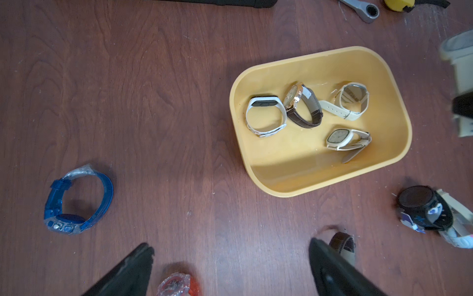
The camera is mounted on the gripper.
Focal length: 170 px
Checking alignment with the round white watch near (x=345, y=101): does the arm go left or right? Confirmed: right.
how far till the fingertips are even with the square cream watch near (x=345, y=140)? Roughly 17.0 centimetres.
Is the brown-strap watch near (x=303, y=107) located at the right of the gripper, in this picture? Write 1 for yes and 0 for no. 1
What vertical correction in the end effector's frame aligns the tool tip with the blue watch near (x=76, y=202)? Move the gripper 7.6 centimetres down.
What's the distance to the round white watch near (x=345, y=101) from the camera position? The depth is 29.4 centimetres.
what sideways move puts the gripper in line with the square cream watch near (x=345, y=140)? Should be 17.2 centimetres to the right.
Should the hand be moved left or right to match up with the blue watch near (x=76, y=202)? Left, I think.
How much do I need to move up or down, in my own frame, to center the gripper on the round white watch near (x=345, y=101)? About 2.8 centimetres up.
